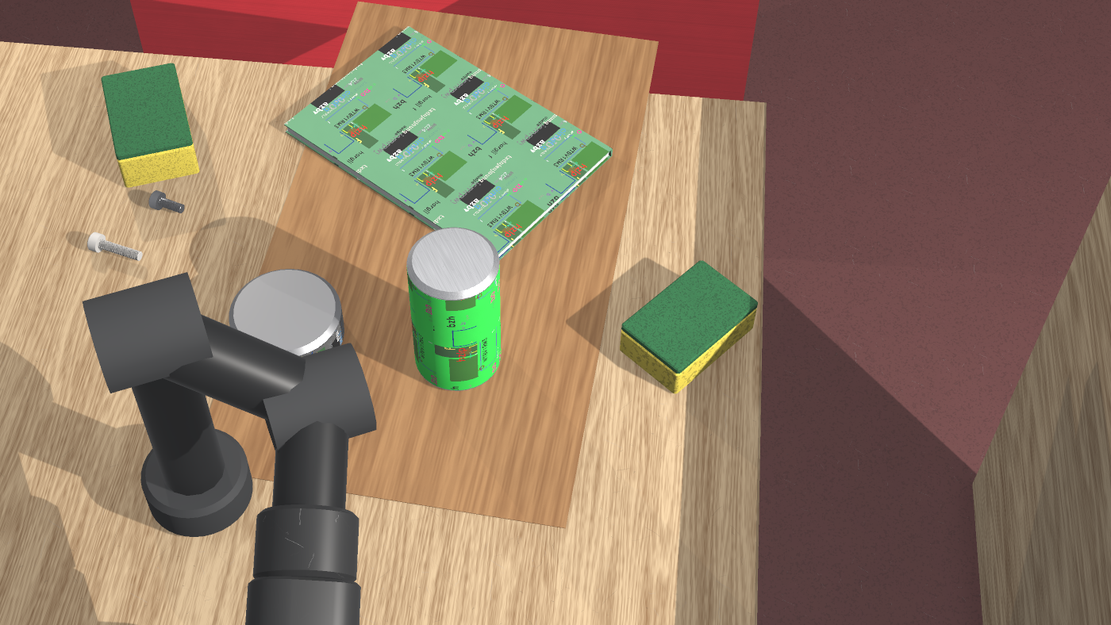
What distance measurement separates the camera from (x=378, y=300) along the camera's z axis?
1253mm

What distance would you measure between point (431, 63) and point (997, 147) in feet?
3.57

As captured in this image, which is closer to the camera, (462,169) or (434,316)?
(434,316)

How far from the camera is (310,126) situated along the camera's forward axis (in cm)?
135.0

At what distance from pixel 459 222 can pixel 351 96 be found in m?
0.17

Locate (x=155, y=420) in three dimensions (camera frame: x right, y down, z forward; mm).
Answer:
(-260, 70, 1030)

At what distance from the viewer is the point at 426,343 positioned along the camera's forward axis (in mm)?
1161

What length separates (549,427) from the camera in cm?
118.5

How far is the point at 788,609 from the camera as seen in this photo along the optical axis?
5.841 ft

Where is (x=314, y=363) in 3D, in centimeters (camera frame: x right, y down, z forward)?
(-14.6, 3.1, 95.9)

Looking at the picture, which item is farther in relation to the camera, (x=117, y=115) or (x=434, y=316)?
(x=117, y=115)

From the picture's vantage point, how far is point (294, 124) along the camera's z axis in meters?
1.35

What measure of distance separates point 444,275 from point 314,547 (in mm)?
262

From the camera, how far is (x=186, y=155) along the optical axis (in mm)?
1308

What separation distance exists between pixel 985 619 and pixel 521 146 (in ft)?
2.69

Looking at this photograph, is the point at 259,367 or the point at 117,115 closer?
the point at 259,367

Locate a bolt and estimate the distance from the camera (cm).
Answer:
(101, 243), 126.9 cm

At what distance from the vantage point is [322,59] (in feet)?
6.11
